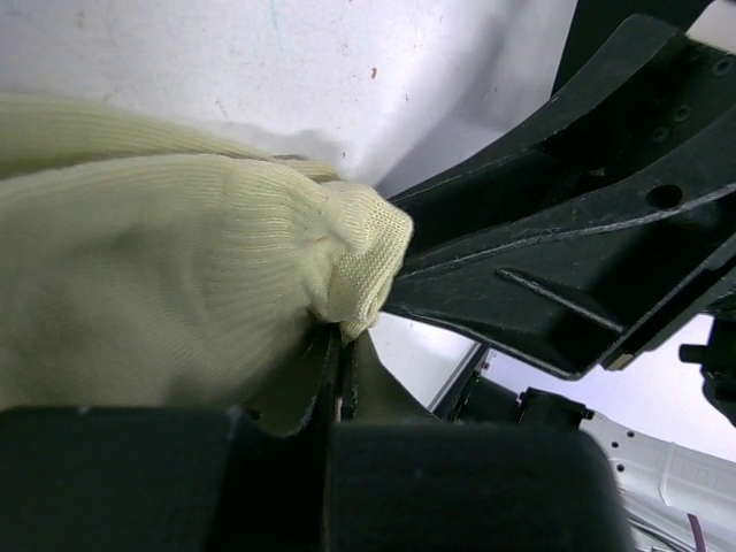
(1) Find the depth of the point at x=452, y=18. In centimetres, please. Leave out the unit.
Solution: 15.0
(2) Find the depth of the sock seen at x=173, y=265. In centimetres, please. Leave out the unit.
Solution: 8.5
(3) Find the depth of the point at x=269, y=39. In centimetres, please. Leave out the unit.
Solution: 8.6
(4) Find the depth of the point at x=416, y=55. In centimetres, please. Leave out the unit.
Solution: 13.8
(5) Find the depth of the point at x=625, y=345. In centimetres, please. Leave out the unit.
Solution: 15.0
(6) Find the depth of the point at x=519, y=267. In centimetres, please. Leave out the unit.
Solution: 13.0
